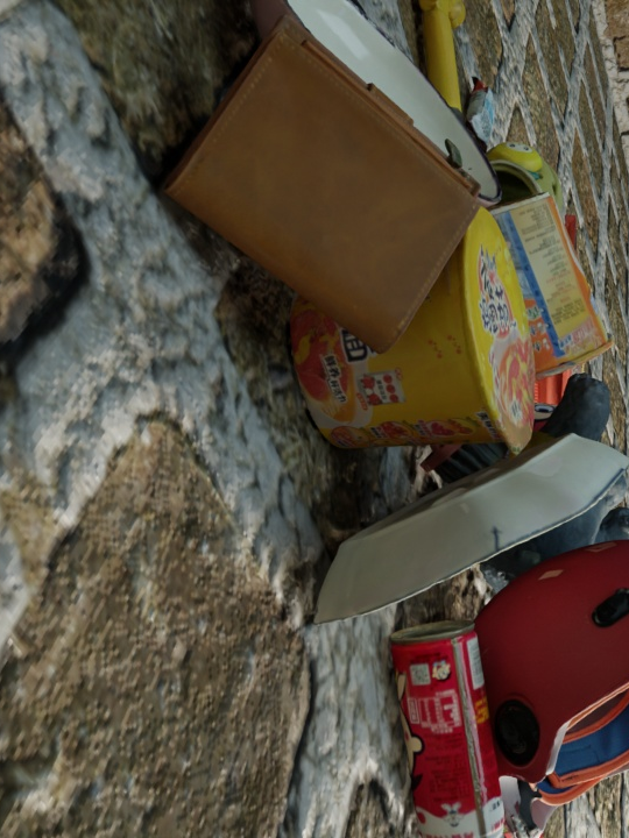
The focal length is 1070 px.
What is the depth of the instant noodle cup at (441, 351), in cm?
61.4
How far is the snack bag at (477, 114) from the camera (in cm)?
107.5
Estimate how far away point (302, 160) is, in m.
0.49
